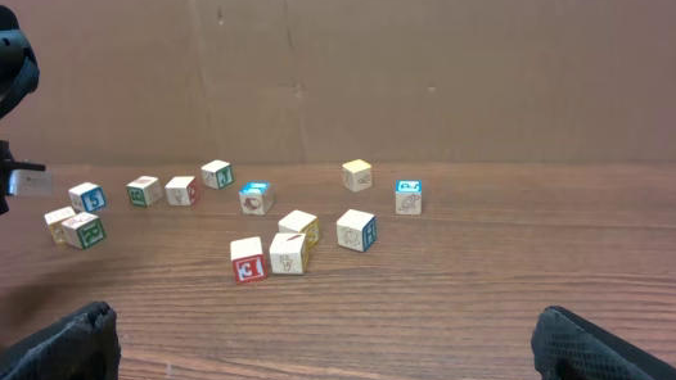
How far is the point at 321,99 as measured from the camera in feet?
1.95

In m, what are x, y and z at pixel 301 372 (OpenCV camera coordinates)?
(-0.027, 0.134, 0.311)

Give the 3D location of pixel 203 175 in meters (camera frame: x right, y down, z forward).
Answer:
(-0.194, -0.022, 0.601)

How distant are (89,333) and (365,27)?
519 mm

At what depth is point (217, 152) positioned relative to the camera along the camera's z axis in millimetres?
668

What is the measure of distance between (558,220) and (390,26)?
309 mm

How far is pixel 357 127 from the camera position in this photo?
0.61 meters

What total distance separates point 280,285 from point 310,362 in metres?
0.10

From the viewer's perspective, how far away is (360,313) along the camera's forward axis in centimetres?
35.9

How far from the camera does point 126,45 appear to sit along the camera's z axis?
23.83 inches

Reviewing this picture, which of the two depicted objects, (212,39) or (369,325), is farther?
(212,39)

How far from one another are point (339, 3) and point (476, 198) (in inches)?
11.89

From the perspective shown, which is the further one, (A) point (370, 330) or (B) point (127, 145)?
(B) point (127, 145)

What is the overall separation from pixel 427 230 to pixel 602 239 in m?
0.17

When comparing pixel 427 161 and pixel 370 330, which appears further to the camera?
pixel 427 161

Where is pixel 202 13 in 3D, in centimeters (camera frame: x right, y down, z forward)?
(-18.6, -24.3, 56.1)

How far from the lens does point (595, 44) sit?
50.0cm

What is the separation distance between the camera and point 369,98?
0.58m

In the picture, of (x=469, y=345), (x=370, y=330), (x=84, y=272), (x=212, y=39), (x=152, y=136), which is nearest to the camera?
(x=469, y=345)

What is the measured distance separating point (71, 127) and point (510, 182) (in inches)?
27.84

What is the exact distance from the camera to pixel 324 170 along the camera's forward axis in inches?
24.50

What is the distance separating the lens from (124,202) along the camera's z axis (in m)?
0.58

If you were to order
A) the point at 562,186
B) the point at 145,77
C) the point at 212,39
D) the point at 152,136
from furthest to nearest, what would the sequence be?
the point at 152,136, the point at 145,77, the point at 212,39, the point at 562,186
